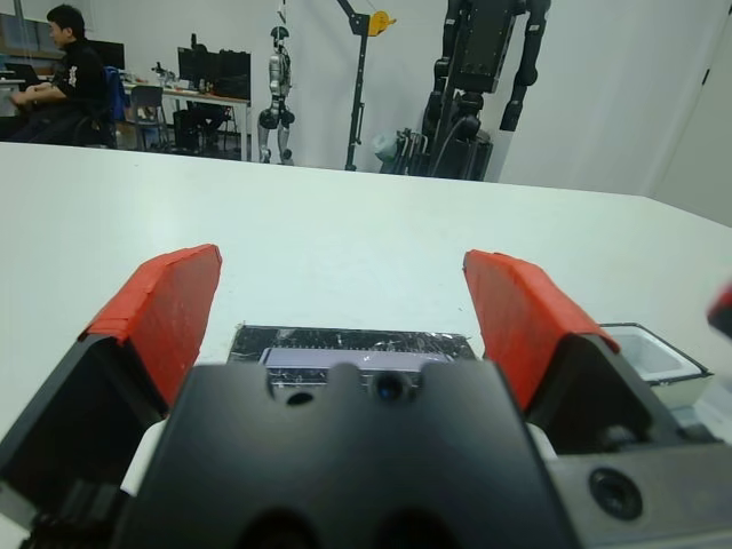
Which is the closer of the two, the spot at pixel [217, 133] or the spot at pixel [53, 318]?
spot at pixel [53, 318]
how far away is the spot at pixel [667, 48] from the camera in this shot
Answer in m. A rough figure will do. Digits only.
1.9
The spot at pixel [590, 184] is how far from the camera, in m? A rough figure will do. Digits only.
2.3
Estimate the true distance between the spot at pixel [317, 30] and the spot at pixel [667, 48]. Answer in m. A rough figure will do. Digits only.
2.0
is the spot at pixel [686, 340] nearer to camera compared to the spot at pixel [695, 239]
Yes or no?
Yes.
